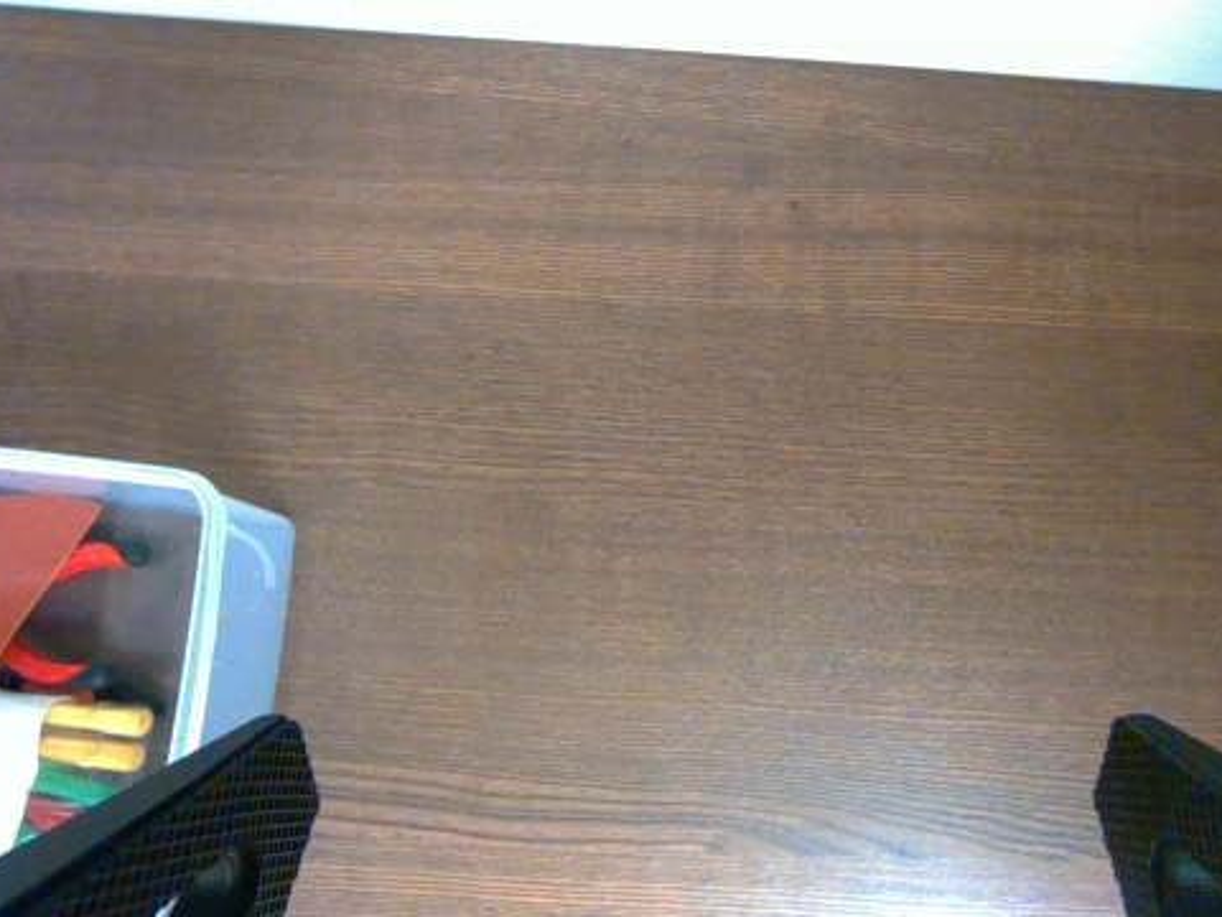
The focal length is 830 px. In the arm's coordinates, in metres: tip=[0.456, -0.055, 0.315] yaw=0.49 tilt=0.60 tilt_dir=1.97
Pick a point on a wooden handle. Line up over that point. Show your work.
Wooden handle: pixel (82, 750)
Where the gripper would land: (657, 634)
Error right in the image: about -0.252 m
Error up in the image: about -0.050 m
Image right, in the arm's axes = (cos(yaw), sin(yaw)) = (cos(0.49), sin(0.49)) = (0.882, 0.471)
Image up, in the arm's axes = (-sin(yaw), cos(yaw)) = (-0.471, 0.882)
Move = error right * image right + error up * image up = -0.252 * (0.882, 0.471) + (-0.050) * (-0.471, 0.882) = (-0.199, -0.163) m
Target = tip + move = (0.456, -0.055) + (-0.199, -0.163) = (0.257, -0.218) m
Distance to move = sqrt((-0.199)^2 + (-0.163)^2) = 0.257 m
Lined up before moving (within 0.02 m)? 0.257 >= 0.02, so no
